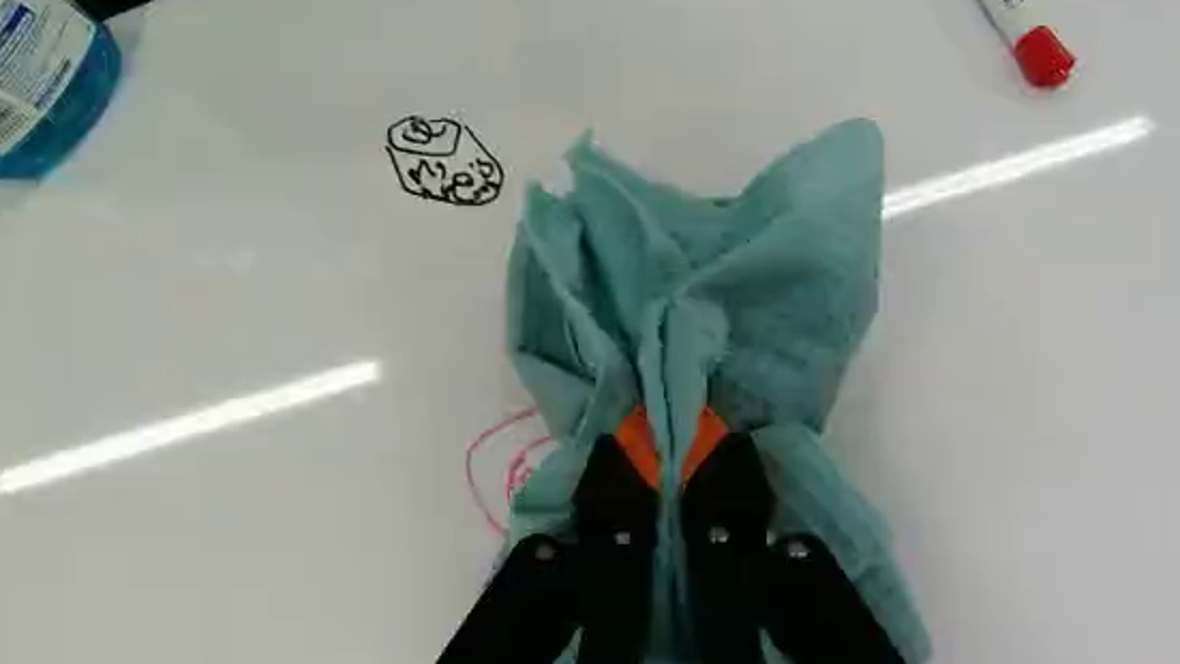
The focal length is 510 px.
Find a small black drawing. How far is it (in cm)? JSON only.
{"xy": [440, 157], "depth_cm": 26.9}
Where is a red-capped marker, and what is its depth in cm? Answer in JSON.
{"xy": [1044, 61], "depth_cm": 24.5}
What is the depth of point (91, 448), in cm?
23.6
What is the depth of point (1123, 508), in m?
0.200
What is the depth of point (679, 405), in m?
0.138
